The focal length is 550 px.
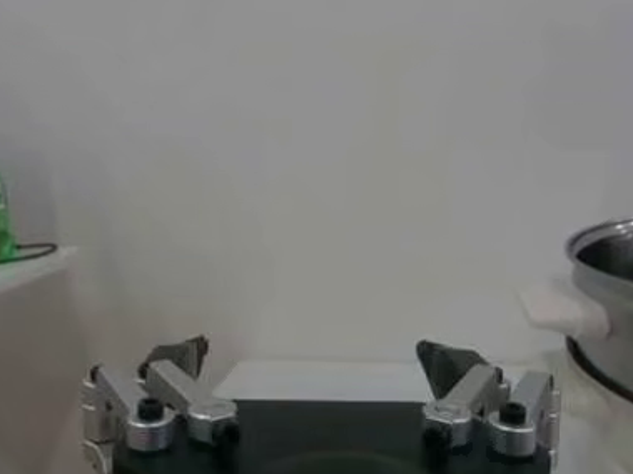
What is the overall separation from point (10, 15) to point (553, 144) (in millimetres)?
812

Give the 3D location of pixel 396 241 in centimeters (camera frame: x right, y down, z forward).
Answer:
(10.7, 0.5, 74.9)

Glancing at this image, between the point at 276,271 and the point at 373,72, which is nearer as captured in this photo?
the point at 373,72

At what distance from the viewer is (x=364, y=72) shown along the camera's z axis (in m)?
0.706

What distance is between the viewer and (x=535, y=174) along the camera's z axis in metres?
0.683

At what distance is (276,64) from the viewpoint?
73.3 centimetres

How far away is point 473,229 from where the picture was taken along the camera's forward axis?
718 mm

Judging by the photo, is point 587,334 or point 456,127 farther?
point 456,127

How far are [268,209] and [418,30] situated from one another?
0.312m

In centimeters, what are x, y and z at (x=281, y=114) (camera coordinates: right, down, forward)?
(-4.9, -16.9, 74.8)

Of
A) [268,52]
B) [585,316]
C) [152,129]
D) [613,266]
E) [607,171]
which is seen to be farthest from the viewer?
[152,129]

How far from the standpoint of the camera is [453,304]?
74.8cm

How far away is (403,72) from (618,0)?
9.80 inches

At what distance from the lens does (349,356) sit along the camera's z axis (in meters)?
0.802

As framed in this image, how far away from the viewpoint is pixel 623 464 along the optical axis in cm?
37.0

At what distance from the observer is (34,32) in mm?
816

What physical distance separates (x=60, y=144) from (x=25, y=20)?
19.5 cm

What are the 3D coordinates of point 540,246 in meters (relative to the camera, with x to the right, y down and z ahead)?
(0.281, 0.011, 0.702)

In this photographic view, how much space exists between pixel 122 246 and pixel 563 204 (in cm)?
64.3

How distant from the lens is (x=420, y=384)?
0.698 metres

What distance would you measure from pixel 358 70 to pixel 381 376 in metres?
0.400

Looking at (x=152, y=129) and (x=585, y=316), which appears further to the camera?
(x=152, y=129)

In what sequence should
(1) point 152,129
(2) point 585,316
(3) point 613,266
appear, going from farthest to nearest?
(1) point 152,129
(3) point 613,266
(2) point 585,316
